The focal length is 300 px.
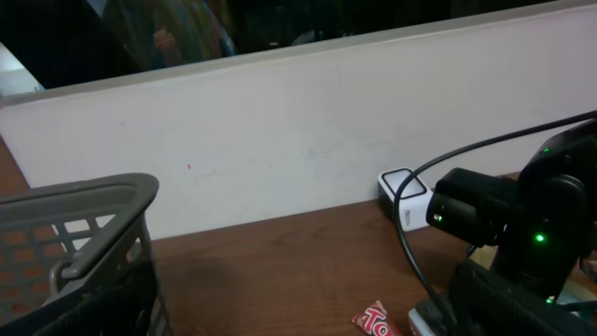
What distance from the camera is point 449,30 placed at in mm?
609

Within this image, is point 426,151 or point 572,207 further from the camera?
point 426,151

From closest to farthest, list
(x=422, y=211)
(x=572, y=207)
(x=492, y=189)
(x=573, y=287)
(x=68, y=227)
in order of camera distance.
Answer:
1. (x=572, y=207)
2. (x=492, y=189)
3. (x=68, y=227)
4. (x=573, y=287)
5. (x=422, y=211)

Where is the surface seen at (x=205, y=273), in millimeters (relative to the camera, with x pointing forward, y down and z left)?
(577, 202, 181)

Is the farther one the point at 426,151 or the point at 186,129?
the point at 426,151

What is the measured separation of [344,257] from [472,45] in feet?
1.66

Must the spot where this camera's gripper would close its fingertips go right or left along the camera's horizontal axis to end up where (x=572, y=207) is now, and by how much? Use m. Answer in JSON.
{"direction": "right", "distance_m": 0.211}

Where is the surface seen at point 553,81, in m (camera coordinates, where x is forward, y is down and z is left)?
(0.667, -0.193, -0.564)

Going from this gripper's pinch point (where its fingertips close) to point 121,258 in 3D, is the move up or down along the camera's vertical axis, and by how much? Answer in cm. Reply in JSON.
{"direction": "down", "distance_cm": 3.7}

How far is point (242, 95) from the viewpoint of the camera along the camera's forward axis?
616 millimetres

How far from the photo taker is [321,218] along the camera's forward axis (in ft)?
2.28

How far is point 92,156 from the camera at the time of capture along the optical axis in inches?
24.83

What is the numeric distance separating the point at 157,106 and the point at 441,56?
1.944ft

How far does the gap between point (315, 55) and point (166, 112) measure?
1.059ft

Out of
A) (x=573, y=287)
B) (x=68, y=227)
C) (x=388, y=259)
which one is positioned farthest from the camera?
(x=388, y=259)

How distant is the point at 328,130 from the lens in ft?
2.17

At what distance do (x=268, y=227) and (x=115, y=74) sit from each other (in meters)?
0.47

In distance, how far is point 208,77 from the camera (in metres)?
0.60

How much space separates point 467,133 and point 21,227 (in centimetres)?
79.3

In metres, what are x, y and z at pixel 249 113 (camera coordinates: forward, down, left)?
(0.631, -0.114, 0.106)

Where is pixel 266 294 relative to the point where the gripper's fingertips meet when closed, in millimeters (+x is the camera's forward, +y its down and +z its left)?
(411, 178, 57)

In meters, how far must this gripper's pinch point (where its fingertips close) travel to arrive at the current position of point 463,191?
0.27

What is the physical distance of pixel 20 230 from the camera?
1.068 feet

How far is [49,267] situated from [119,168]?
0.34 meters

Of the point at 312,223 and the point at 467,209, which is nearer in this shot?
the point at 467,209

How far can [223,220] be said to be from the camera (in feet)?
2.36

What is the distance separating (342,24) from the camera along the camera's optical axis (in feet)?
2.15
